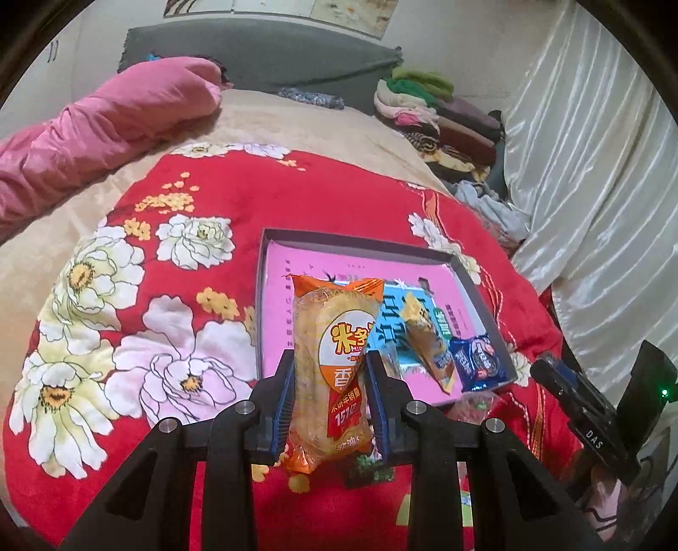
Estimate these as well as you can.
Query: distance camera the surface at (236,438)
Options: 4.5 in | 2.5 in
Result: 2.5 in
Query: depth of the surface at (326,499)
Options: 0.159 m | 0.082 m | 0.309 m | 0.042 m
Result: 0.159 m
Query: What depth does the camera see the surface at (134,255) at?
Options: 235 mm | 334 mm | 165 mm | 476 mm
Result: 235 mm
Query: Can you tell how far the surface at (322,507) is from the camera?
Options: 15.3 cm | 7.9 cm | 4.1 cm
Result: 15.3 cm
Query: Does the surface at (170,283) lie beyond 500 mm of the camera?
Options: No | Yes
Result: No
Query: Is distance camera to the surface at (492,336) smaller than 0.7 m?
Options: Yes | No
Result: Yes
